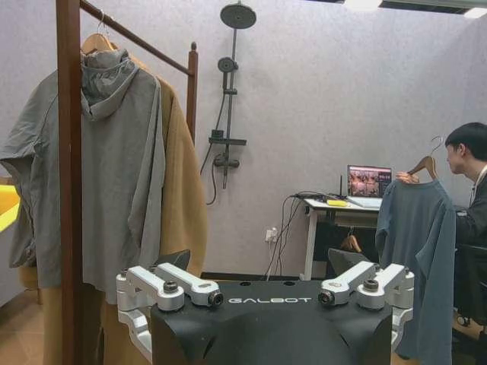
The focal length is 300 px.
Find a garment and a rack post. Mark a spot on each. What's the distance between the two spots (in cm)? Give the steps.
Garment: at (415, 237), depth ≈ 120.4 cm
Rack post: at (74, 334), depth ≈ 80.6 cm
Offset across the image ≈ 116.4 cm
Depth offset = 120.4 − 80.6 = 39.8 cm
Straight-line distance = √(offset across the image² + depth offset²) = √(116.4² + 39.8²) = 123.0 cm
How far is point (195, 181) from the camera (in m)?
0.824
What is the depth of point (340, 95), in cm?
226.7
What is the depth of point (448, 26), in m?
2.233
